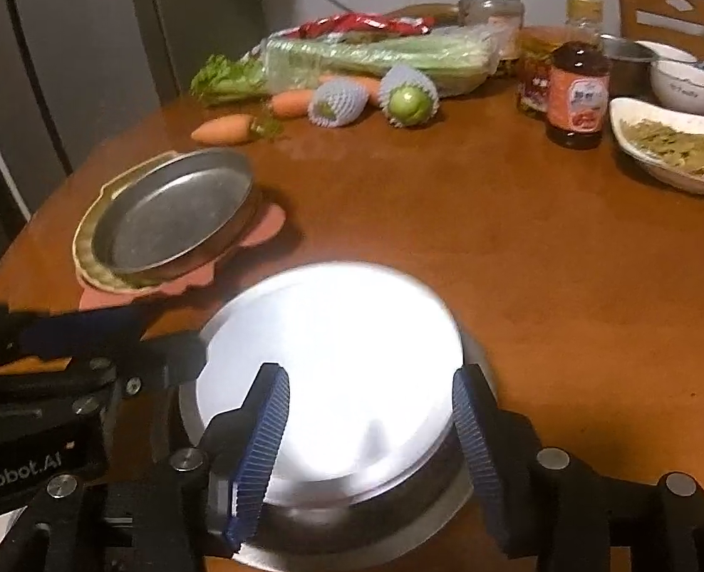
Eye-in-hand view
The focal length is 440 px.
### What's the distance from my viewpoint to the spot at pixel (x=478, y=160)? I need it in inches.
Somewhere near 15.0 in.

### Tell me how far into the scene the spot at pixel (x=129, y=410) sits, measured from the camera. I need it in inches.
Roughly 9.1 in.

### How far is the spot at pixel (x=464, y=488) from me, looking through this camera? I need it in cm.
Maybe 13.9 cm.

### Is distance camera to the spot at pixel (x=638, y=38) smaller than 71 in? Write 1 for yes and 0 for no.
1

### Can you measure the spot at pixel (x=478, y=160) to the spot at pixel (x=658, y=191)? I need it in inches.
I'd say 6.8 in.

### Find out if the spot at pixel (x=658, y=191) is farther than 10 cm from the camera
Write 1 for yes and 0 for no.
1

